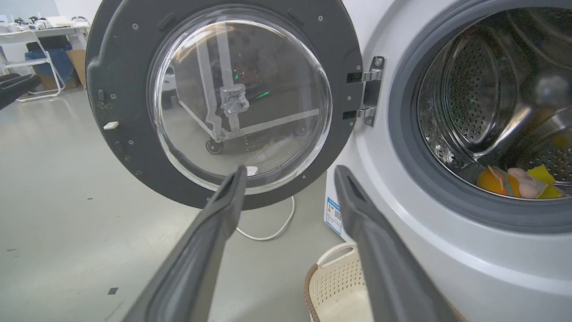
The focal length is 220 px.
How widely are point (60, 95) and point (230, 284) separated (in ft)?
12.805

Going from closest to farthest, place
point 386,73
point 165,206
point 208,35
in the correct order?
point 208,35 → point 386,73 → point 165,206

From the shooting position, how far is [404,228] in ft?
1.502

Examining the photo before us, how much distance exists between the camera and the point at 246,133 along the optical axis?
1.181ft

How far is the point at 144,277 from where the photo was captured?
0.612m

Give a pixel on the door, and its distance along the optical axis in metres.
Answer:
(121,89), 0.314 metres

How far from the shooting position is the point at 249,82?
0.329 m

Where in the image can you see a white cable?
(270, 238)

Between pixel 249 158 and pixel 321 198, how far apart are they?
0.573m

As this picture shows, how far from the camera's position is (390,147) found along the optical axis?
454mm

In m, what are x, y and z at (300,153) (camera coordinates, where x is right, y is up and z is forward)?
(0.027, 0.012, 0.386)

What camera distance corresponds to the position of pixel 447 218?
15.34 inches

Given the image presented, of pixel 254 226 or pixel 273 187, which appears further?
pixel 254 226

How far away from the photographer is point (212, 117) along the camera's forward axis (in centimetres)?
34.1

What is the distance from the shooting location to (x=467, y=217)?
361 millimetres

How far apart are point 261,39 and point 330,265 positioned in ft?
1.549

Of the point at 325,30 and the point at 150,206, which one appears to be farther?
the point at 150,206

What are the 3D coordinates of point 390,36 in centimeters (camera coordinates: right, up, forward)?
(18.9, 22.2, 38.6)

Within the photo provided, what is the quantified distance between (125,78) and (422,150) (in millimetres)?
535
